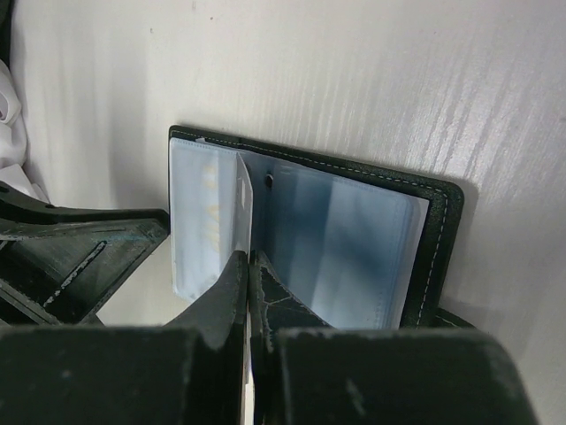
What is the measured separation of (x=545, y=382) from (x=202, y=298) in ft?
0.330

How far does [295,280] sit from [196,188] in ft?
0.235

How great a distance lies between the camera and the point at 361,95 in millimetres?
137

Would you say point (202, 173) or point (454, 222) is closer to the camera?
point (454, 222)

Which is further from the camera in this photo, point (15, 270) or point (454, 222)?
point (15, 270)

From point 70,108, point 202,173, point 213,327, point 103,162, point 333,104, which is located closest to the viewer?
point 213,327

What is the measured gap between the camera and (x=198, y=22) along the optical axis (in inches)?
7.45

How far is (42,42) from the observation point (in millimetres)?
346

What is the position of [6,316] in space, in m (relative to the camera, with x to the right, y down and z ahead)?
(-0.153, 0.057, 0.198)

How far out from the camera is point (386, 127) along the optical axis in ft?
0.437

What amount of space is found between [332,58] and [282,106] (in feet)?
0.098

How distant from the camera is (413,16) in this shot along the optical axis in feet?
0.397

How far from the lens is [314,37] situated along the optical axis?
14.6 centimetres

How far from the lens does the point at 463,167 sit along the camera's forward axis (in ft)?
0.391

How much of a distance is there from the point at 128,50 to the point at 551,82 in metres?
0.229

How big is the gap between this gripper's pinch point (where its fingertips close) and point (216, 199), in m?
0.050

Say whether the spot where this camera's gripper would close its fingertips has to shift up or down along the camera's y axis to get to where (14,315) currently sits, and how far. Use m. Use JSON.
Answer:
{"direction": "down", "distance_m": 0.041}

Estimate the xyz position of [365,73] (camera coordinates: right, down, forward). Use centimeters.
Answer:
(2.8, -4.8, 13.5)

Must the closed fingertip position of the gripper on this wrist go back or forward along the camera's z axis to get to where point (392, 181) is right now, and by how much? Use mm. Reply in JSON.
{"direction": "back", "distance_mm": 18}

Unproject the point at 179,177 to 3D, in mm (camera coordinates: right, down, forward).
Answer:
(-56, -19, 203)

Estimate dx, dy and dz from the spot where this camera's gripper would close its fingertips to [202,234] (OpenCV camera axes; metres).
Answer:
(-0.030, -0.006, 0.052)

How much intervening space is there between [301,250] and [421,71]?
0.260 ft

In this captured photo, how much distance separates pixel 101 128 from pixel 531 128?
0.918 ft

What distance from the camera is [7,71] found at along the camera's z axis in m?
0.423

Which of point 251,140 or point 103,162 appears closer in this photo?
point 251,140

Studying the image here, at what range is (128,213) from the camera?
0.746ft

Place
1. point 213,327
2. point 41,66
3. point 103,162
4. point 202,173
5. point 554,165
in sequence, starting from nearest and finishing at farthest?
point 213,327, point 554,165, point 202,173, point 103,162, point 41,66
